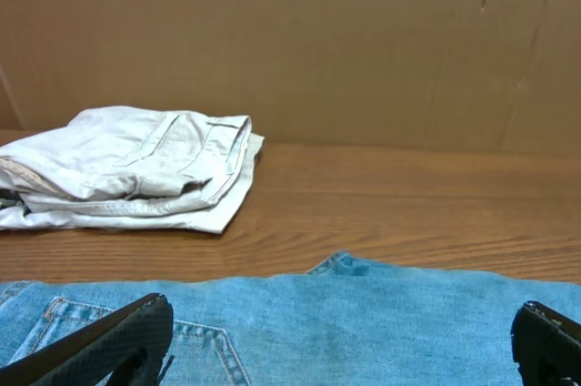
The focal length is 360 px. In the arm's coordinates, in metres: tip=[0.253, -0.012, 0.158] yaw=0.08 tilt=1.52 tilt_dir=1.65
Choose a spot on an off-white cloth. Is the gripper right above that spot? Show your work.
Off-white cloth: at (136, 169)
Where the gripper would land: below the picture
Offset right in the picture ≈ -0.228 m
Offset up in the picture ≈ 0.301 m
Picture right, in the arm's axes = (cos(yaw), sin(yaw)) = (cos(0.08), sin(0.08)) = (0.997, 0.080)
Picture up, in the arm's axes = (-sin(yaw), cos(yaw)) = (-0.080, 0.997)
Move = offset right · picture right + offset up · picture up = -0.228 · (0.997, 0.080) + 0.301 · (-0.080, 0.997) = (-0.251, 0.282) m
New position = tip + move = (0.253, -0.012) + (-0.251, 0.282) = (0.002, 0.270) m
Length of the move = √((-0.251)² + 0.282²) = 0.378 m
Lined up (within 0.02 m)? 0.378 ≥ 0.02, so no
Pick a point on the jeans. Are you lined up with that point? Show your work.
Jeans: at (364, 323)
Where the gripper would land: below the picture
Offset right in the picture ≈ 0.034 m
Offset up in the picture ≈ 0.141 m
Picture right, in the arm's axes = (cos(yaw), sin(yaw)) = (cos(0.08), sin(0.08)) = (0.997, 0.080)
Picture up, in the arm's axes = (-sin(yaw), cos(yaw)) = (-0.080, 0.997)
Move = offset right · picture right + offset up · picture up = 0.034 · (0.997, 0.080) + 0.141 · (-0.080, 0.997) = (0.023, 0.143) m
New position = tip + move = (0.253, -0.012) + (0.023, 0.143) = (0.276, 0.131) m
Length of the move = √(0.023² + 0.143²) = 0.145 m
Lined up (within 0.02 m)? 0.145 ≥ 0.02, so no
